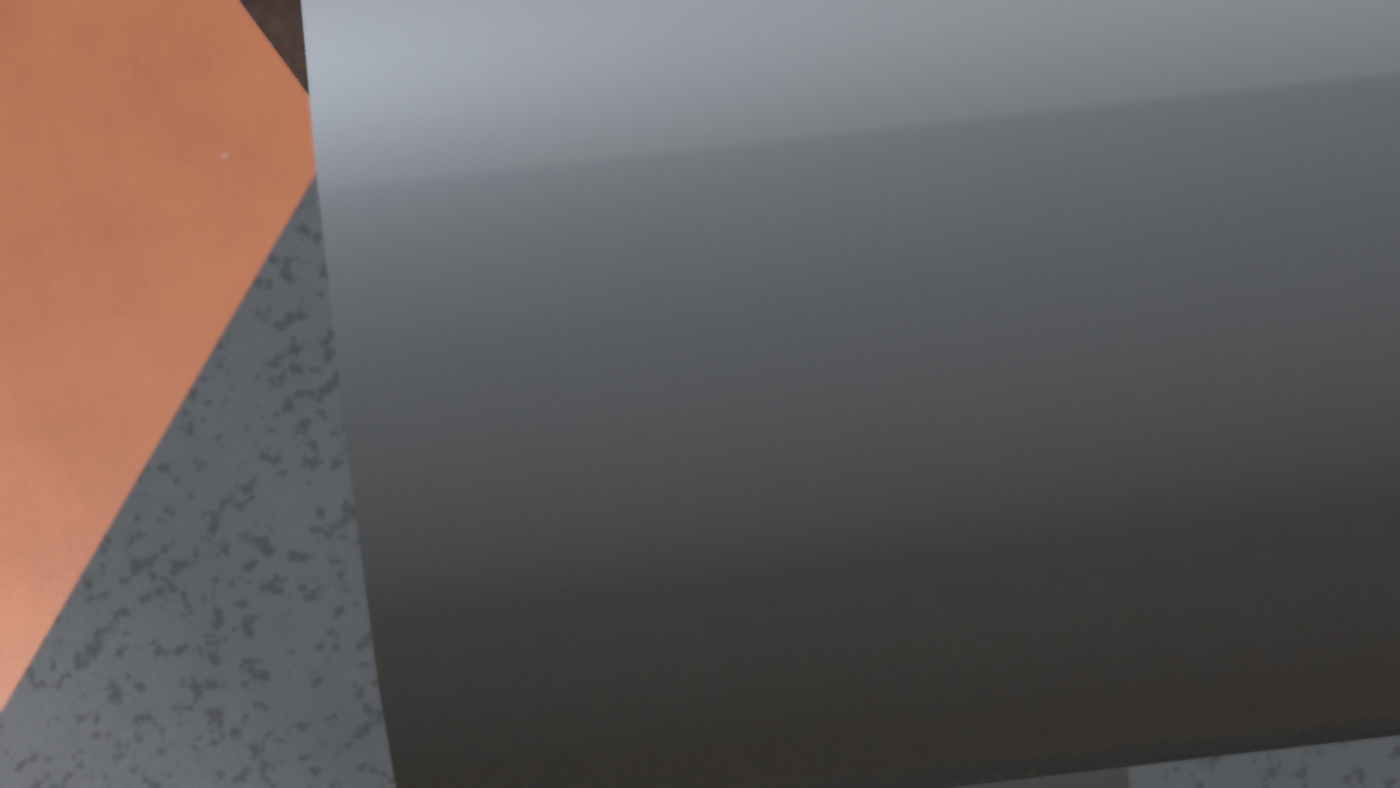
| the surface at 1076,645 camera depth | 33.9 centimeters |
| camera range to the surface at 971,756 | 35.1 centimeters |
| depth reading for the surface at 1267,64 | 32.6 centimeters |
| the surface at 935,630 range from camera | 33.5 centimeters |
